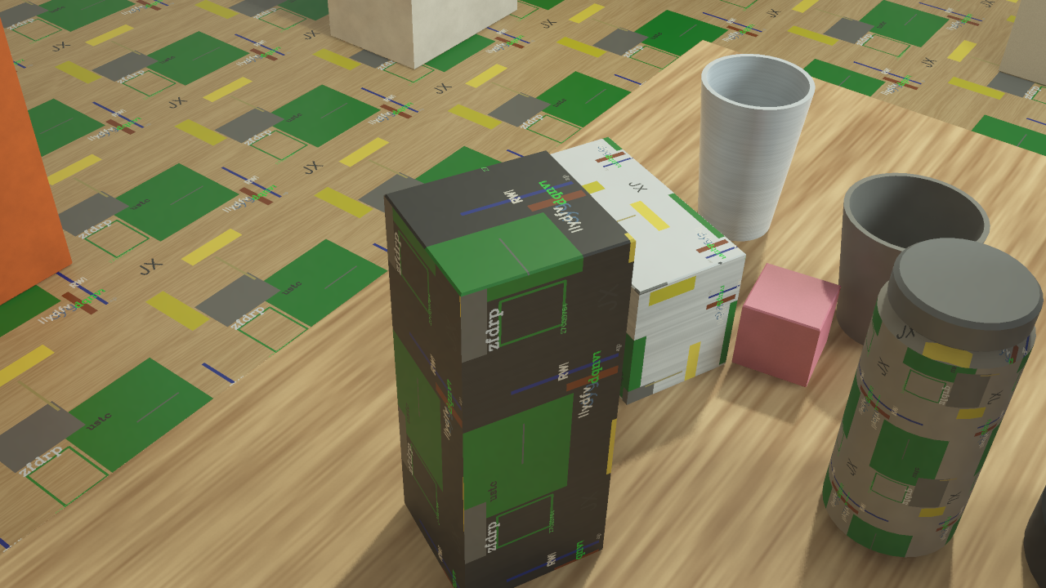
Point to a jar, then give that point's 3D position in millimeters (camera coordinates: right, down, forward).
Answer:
(930, 394), at (165, 41, 461)

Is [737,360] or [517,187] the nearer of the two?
[517,187]

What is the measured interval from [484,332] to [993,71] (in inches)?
89.39

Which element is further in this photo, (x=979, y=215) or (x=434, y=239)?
(x=979, y=215)

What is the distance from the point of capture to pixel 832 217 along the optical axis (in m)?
0.739

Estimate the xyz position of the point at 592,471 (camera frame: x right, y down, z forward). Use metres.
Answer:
(0.030, 0.076, 0.488)

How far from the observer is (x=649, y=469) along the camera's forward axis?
1.867ft

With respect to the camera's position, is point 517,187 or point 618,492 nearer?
point 517,187

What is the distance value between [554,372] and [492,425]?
0.031m

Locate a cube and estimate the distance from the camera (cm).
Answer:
(785, 324), 59.8 cm

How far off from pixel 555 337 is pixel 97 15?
2.350 metres

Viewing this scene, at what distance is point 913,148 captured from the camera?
0.807 meters

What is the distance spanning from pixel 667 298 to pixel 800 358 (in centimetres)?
9.1

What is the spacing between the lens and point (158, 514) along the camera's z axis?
1.774 feet

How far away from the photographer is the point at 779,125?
654 mm

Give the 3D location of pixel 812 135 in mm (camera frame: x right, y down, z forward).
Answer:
(209, -114, 817)

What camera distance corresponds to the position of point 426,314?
42.8 centimetres

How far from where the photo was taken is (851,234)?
23.93 inches

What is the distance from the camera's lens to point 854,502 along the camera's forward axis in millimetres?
519
